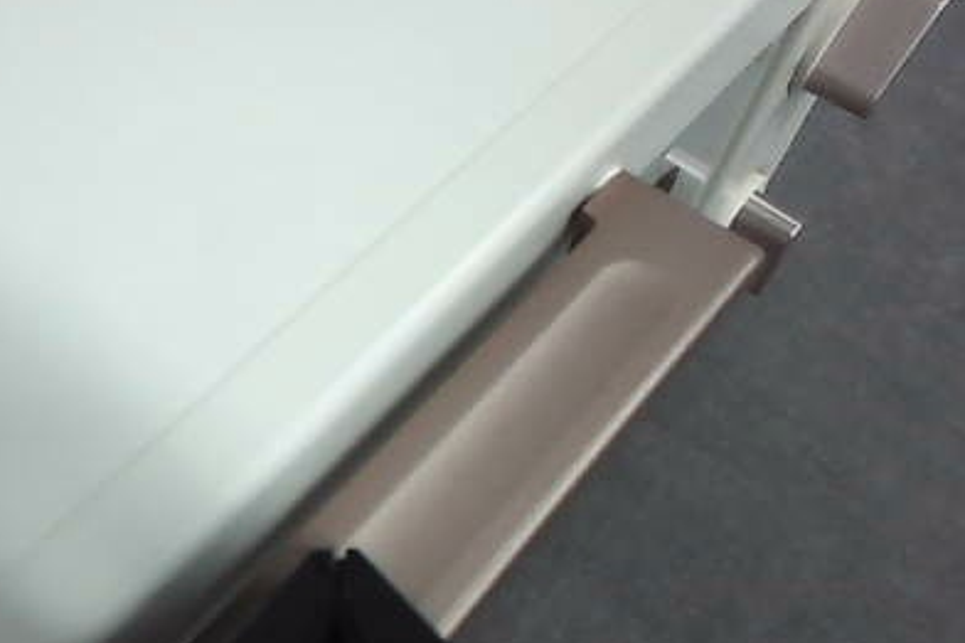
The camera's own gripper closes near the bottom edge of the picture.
**Question:** wrist camera vertical offset from the tool axis to the handle
(Unit: inches)
**Answer:** 0.4 in up

**Question:** Along the approach direction, how far must the gripper still advance to reach the handle (inches)?
**Answer:** 1.5 in

**Question:** What's the sideways correction so the jaws line up with the handle (inches)?
**Answer:** 1.1 in to the right

